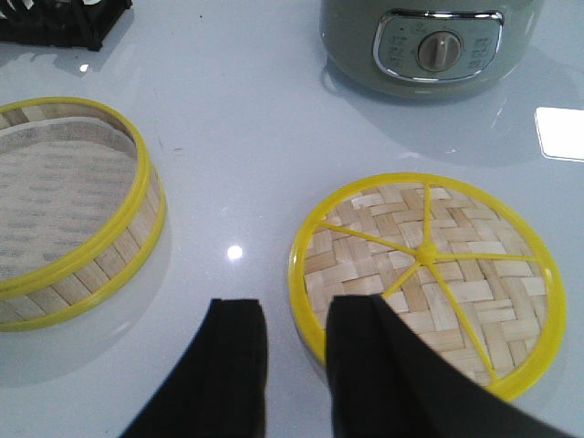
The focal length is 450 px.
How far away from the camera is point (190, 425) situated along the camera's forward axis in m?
0.069

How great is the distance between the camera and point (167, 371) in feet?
1.150

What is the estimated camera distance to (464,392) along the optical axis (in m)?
0.072

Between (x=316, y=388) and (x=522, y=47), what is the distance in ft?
1.354

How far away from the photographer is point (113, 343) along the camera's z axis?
0.365 metres

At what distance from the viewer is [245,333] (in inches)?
3.71

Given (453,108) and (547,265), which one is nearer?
(547,265)

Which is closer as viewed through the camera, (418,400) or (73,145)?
(418,400)

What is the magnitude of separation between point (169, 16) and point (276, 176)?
346 millimetres

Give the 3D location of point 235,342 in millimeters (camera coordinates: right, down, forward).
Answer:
(-11, 27, 91)

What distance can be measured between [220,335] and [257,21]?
620mm

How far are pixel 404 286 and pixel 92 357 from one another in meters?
0.252

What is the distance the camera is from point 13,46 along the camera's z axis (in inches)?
24.41

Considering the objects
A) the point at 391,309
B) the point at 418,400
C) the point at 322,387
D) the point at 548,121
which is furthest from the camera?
the point at 548,121

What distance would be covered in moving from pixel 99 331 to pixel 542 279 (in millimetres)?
361

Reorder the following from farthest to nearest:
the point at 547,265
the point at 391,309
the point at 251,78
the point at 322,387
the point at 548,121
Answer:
the point at 251,78 → the point at 548,121 → the point at 547,265 → the point at 322,387 → the point at 391,309

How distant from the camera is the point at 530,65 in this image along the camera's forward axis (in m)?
0.562

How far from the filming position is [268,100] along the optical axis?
0.539 meters

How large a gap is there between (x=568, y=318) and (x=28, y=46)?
705 mm

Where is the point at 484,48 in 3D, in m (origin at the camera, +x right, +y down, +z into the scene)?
(0.191, -0.156, 0.443)

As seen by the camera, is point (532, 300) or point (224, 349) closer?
point (224, 349)

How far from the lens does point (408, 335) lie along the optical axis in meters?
0.091

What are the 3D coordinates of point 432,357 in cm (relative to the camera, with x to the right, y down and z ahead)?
(2.7, 2.7, 8.3)
